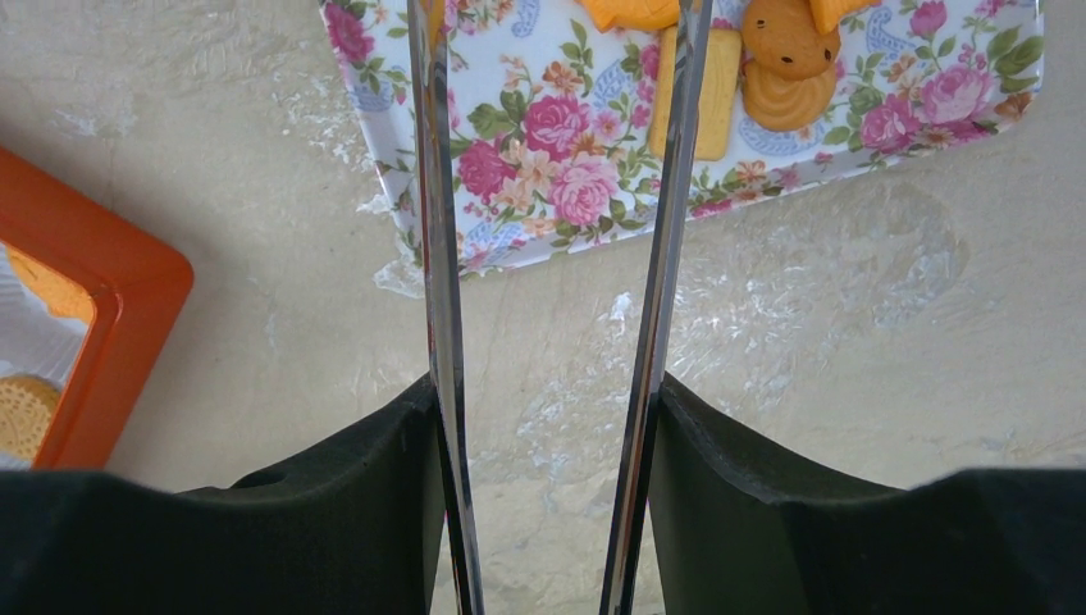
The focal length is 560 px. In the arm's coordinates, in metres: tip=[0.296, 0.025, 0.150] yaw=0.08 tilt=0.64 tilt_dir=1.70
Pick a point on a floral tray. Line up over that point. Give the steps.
Floral tray: at (551, 167)
Going straight down, the gripper lands at: (562, 275)
Error right in the image ≈ -0.005 m
Error up in the image ≈ 0.054 m
Image right, in the arm's axes = (cos(yaw), sin(yaw)) = (cos(0.08), sin(0.08)) = (0.997, 0.080)
Image up, in the arm's axes = (-sin(yaw), cos(yaw)) = (-0.080, 0.997)
Move = error right × image right + error up × image up = -0.005 × (0.997, 0.080) + 0.054 × (-0.080, 0.997) = (-0.009, 0.053) m
Goal = tip + move = (0.296, 0.025) + (-0.009, 0.053) = (0.287, 0.078) m
Length of the move = √((-0.009)² + 0.053²) = 0.054 m
Already lined up (within 0.02 m)? 0.054 ≥ 0.02, so no
